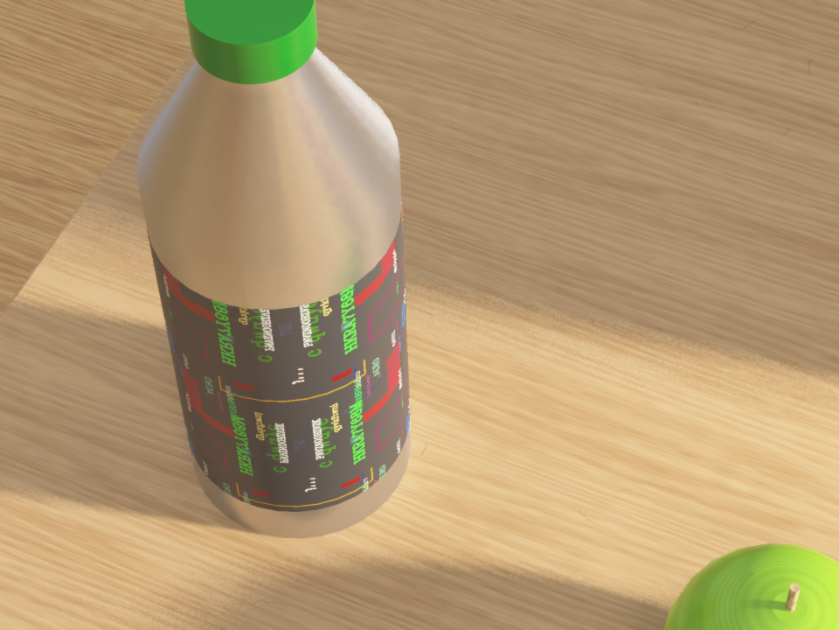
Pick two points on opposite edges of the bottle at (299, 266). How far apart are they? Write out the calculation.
Real size ≈ 6.5 cm
Edge pixels: (156, 272), (404, 262)
Apparent size = √((404 - 156)² + (272 - 262)²) = 248 px
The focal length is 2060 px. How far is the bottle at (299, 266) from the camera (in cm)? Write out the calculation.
Distance = focal length · real size / apparent size = 2060 · 6.5 / 248 = 54.0 cm
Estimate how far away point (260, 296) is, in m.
0.512
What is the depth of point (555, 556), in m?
0.600
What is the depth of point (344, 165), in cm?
50.0
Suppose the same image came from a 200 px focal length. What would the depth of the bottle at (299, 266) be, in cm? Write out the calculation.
Distance = focal length · real size / apparent size = 200 · 6.5 / 248 = 5.2 cm
